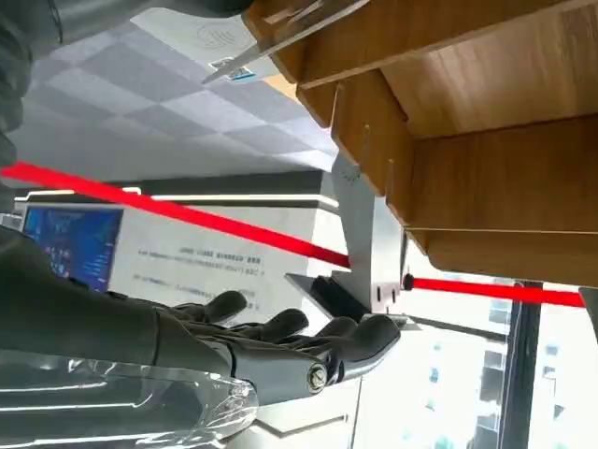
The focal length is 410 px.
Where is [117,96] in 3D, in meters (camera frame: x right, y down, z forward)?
(-1.089, -0.764, 2.384)

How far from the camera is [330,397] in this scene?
3421mm

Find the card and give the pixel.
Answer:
[239, 73]

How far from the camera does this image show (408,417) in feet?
11.180

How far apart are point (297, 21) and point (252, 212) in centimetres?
351.0

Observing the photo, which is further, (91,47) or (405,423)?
(405,423)

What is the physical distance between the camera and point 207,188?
4066 mm

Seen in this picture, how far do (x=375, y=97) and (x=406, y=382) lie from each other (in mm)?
3680

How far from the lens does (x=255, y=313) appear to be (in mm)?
3427

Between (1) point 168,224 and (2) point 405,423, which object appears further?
(1) point 168,224

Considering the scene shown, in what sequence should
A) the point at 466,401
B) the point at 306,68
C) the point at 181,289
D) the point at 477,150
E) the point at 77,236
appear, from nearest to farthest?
1. the point at 306,68
2. the point at 477,150
3. the point at 466,401
4. the point at 181,289
5. the point at 77,236

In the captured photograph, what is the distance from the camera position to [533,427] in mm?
2836

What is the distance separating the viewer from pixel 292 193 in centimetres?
339.3

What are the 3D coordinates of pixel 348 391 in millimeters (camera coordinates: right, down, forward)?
(447, 1506, 3640)

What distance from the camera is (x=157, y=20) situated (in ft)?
0.729

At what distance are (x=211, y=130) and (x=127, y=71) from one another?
2.507ft

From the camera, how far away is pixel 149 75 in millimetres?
2035

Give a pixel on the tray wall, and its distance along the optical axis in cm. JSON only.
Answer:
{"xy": [499, 179], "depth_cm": 19.5}

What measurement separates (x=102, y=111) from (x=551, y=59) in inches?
116.70
